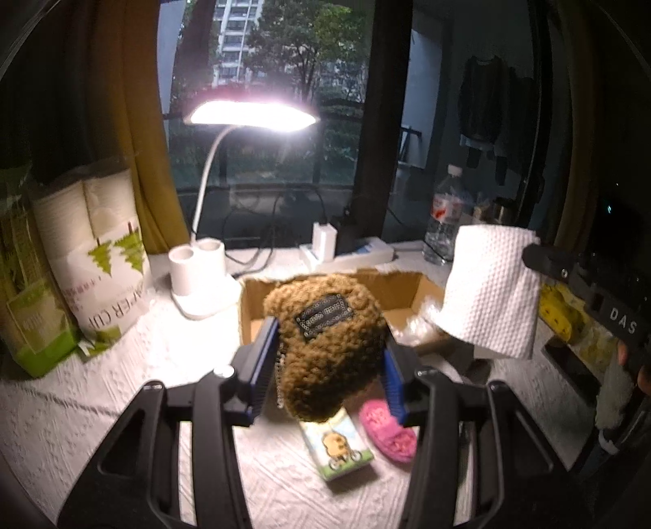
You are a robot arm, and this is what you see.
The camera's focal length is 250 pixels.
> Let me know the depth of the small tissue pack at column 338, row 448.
16.8 centimetres.
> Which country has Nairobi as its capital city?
Nairobi is the capital of Kenya.
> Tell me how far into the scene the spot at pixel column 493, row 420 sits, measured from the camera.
I'd say 5.0 centimetres.
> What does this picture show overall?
A two-jawed gripper holds a fuzzy brown item above a cluttered table beside a window, with a lit lamp, a cardboard box and packaged goods around it.
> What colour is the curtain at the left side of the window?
The curtain is a golden, mustard yellow.
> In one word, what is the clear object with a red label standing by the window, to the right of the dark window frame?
Bottle
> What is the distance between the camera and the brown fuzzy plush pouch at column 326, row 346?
I'd say 9.4 centimetres.
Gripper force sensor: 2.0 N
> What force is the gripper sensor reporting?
2.0 N
